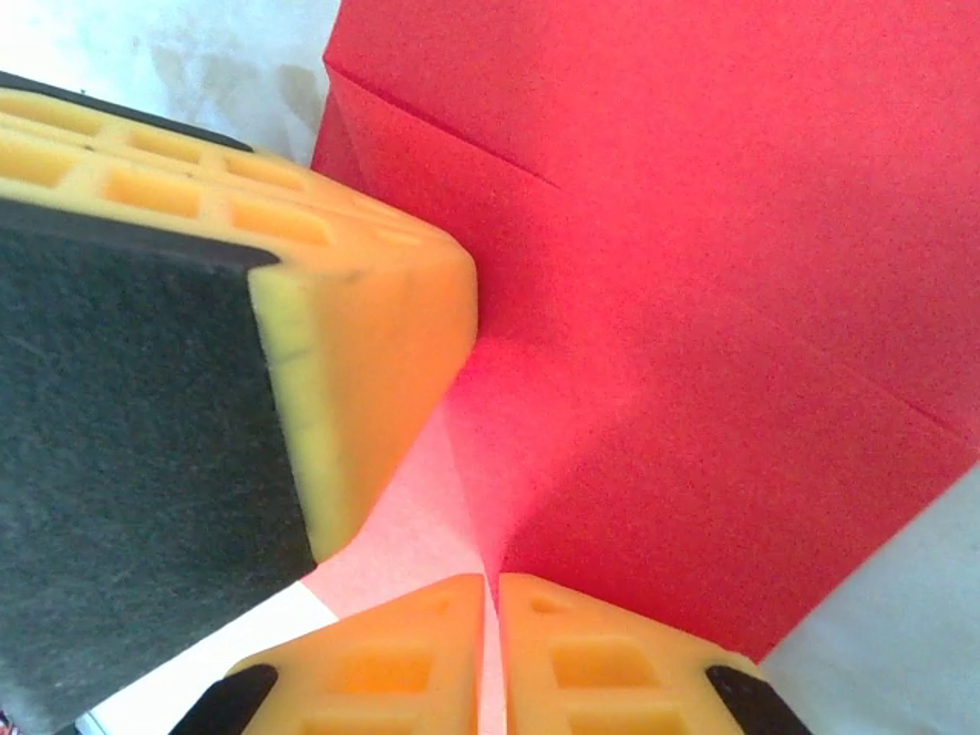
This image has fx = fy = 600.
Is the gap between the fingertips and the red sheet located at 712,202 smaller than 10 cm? Yes
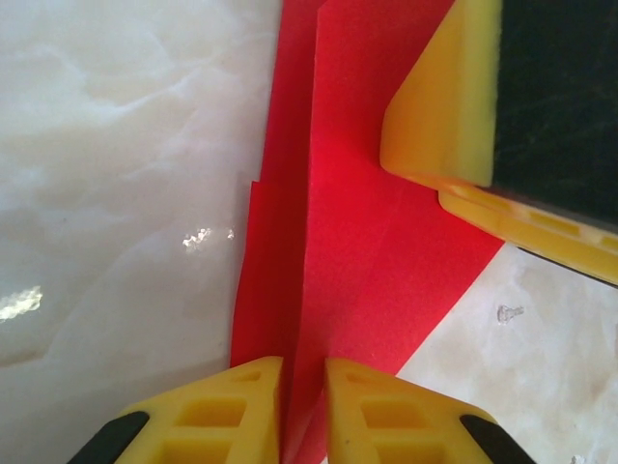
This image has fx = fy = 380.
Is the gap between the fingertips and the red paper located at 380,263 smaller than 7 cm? Yes
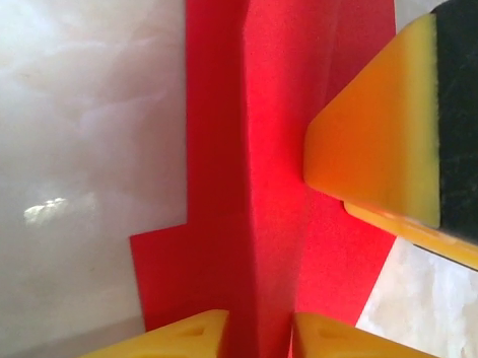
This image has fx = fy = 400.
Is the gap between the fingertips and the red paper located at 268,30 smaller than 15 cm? Yes
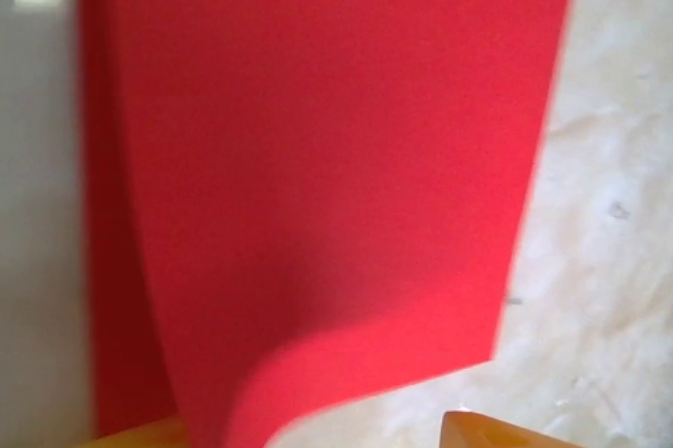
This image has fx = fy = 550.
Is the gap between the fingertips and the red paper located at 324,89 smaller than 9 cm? Yes
